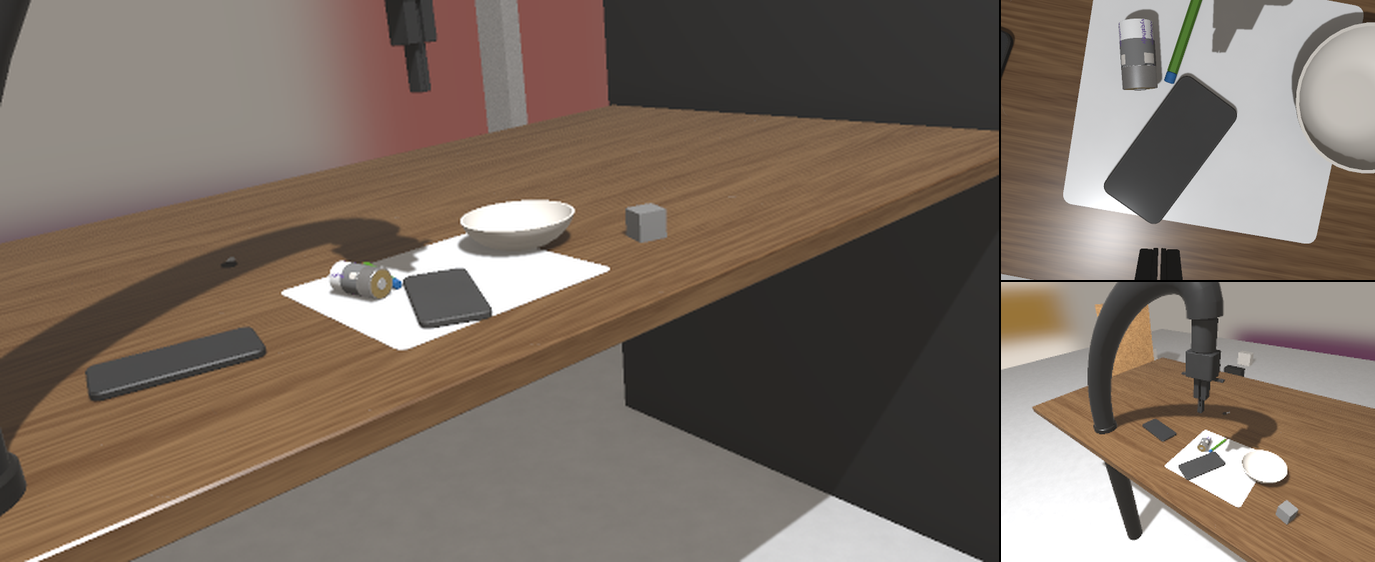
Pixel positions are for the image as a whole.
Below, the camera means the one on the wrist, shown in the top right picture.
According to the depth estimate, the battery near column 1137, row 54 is 10.0 inches from the camera.
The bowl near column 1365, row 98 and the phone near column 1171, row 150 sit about 8.0 inches from each other.
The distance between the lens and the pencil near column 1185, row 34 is 10.9 inches.
